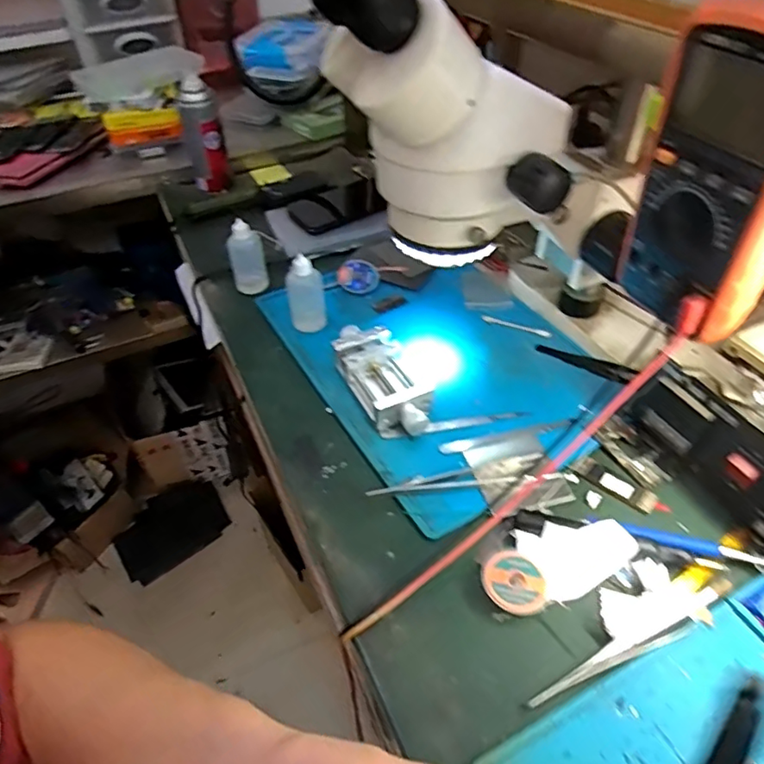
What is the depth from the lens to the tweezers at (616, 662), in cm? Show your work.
Opposite edges: (526, 702), (693, 622)
True span across the view ≈ 11.5 cm
Span in the image = sqrt((693 - 526)^2 + (702 - 622)^2) = 185 px
Focal length ≈ 560 px
Depth = focal length * true span / span in the image = 560 * 11.5 / 185 = 34.8 cm
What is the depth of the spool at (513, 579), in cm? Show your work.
Opposite edges: (514, 549), (515, 616)
True span across the view ≈ 4.6 cm
Span in the image = sqrt((515 - 514)^2 + (616 - 549)^2) = 67 px
Depth = focal length * true span / span in the image = 560 * 4.6 / 67 = 38.4 cm
